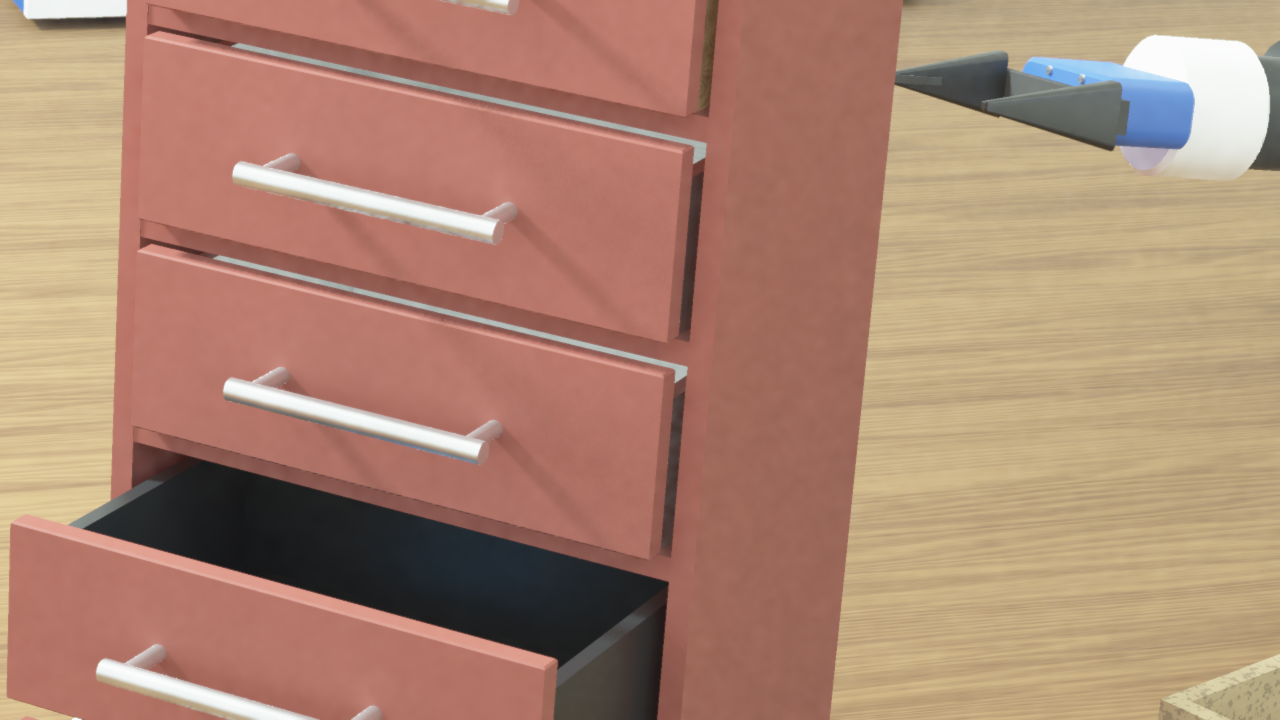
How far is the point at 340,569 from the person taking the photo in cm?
194.8

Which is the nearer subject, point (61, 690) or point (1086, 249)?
point (61, 690)

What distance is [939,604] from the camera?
229.1 cm

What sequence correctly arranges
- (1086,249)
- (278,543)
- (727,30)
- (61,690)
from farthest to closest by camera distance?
(1086,249)
(278,543)
(61,690)
(727,30)

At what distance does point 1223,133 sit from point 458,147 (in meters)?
0.457

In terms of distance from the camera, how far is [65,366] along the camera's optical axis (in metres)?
2.545

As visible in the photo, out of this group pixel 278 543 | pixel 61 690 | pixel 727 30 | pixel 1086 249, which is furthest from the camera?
pixel 1086 249

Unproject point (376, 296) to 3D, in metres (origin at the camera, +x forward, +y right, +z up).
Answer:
(2.013, -0.134, 0.032)

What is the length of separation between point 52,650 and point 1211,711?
59.3 centimetres

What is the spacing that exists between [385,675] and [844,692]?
503mm

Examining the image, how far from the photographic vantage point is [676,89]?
5.533 ft

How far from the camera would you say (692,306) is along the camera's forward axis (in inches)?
68.76

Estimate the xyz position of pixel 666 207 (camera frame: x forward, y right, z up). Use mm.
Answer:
(1705, 11, 66)

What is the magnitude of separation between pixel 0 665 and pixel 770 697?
0.464 metres

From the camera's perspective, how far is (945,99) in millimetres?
2036

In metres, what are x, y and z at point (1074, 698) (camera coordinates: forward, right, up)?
(2.182, 0.240, -0.187)

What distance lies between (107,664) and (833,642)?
393 millimetres

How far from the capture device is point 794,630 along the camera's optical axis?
1900 millimetres

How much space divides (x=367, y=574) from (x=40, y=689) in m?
0.201

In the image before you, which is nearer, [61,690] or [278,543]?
[61,690]

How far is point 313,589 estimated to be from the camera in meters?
1.952

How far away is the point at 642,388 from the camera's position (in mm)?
1735
